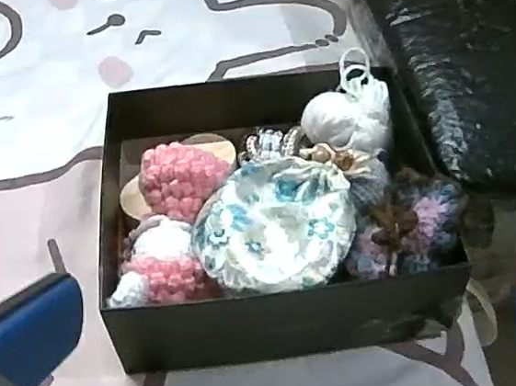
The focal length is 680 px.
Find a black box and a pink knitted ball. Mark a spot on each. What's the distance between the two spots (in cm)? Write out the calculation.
Black box: at (341, 315), depth ≈ 35.0 cm
Pink knitted ball: at (178, 178), depth ≈ 38.2 cm
Offset across the image ≈ 11.5 cm
Depth offset = 38.2 - 35.0 = 3.2 cm
Straight-line distance = √(offset across the image² + depth offset²) = √(11.5² + 3.2²) = 11.9 cm
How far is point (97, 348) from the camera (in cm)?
37.0
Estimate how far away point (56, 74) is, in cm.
56.0
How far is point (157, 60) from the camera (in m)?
0.573
